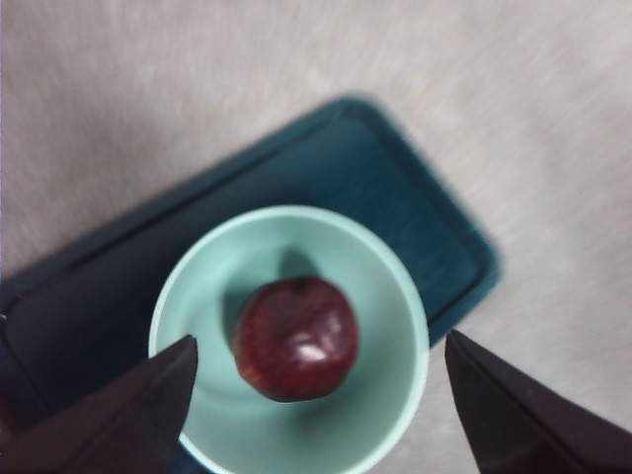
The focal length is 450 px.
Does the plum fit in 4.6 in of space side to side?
Yes.
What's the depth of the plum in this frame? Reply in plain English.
It's roughly 8.2 in from the lens.
